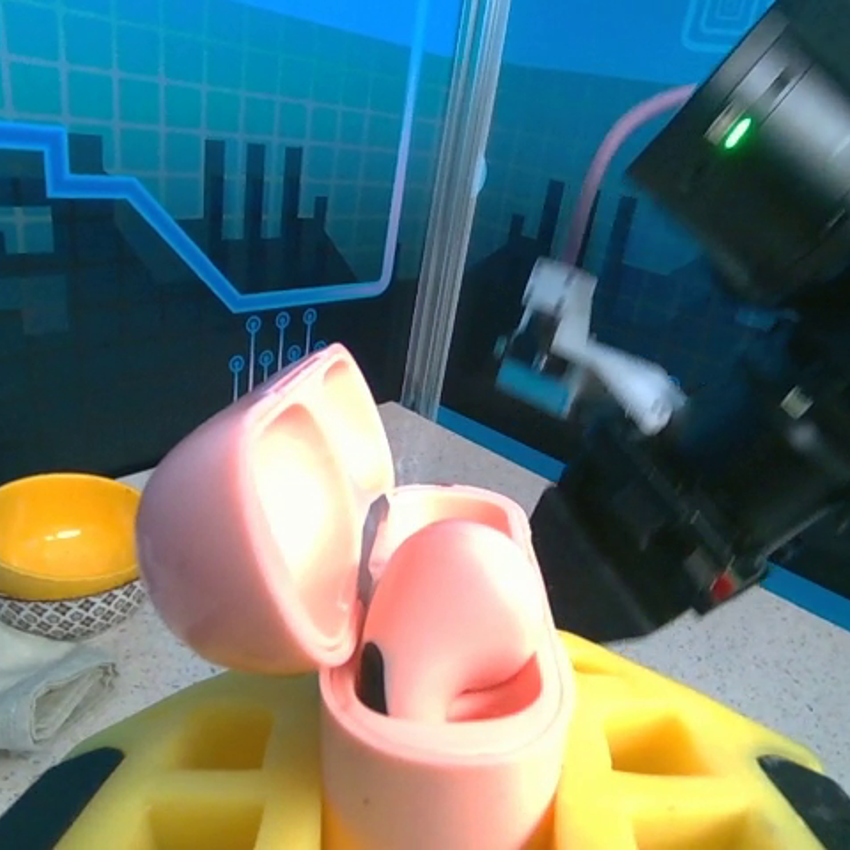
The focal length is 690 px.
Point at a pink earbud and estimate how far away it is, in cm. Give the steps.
Pixel: (455, 611)
Endpoints: (372, 601), (536, 648)
Size in the image = √((536 − 372)² + (648 − 601)²) = 171 px
Actual size ≈ 1.4 cm
Depth = focal length × actual size / size in the image = 690 × 1.4 / 171 = 5.6 cm
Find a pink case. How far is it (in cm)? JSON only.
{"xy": [255, 505], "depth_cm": 4.8}
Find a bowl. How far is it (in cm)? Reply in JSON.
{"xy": [50, 535], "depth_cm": 45.8}
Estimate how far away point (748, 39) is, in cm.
17.5
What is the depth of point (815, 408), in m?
0.200
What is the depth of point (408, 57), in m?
0.709
